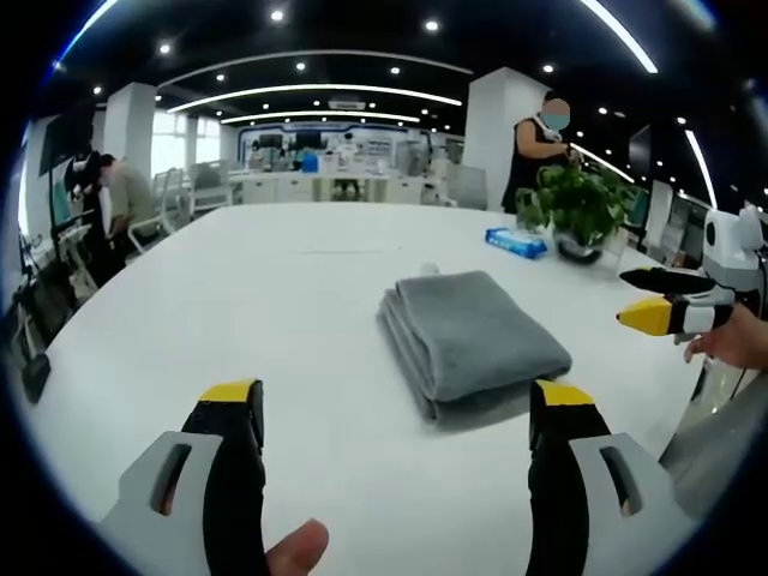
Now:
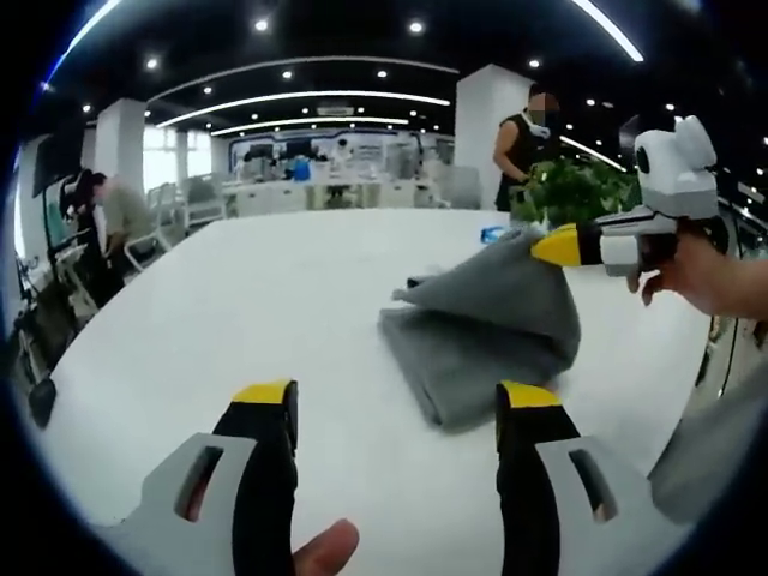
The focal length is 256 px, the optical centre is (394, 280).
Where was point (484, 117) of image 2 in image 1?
[495, 119]
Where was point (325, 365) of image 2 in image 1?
[321, 353]
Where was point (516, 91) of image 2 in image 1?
[529, 95]
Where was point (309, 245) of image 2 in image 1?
[312, 235]
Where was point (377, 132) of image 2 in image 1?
[387, 128]
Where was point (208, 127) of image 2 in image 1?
[218, 115]
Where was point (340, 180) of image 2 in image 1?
[347, 174]
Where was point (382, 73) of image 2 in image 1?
[395, 70]
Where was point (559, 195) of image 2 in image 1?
[566, 199]
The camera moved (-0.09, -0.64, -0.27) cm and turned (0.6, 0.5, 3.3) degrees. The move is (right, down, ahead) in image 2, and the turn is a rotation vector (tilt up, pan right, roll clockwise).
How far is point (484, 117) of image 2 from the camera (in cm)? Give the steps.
Same point in image 1: (495, 119)
Lens distortion: too large to triangulate
Estimated depth: about 299.9 cm
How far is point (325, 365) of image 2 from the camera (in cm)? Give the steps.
Same point in image 1: (321, 353)
Lens distortion: small
Without the rotation = (321, 353) rotated by (-0.6, -0.5, -3.3) degrees = (323, 360)
Disparity in y = 360 - 365 = -5 px, too small to triangulate
Estimated depth: about 25.9 cm
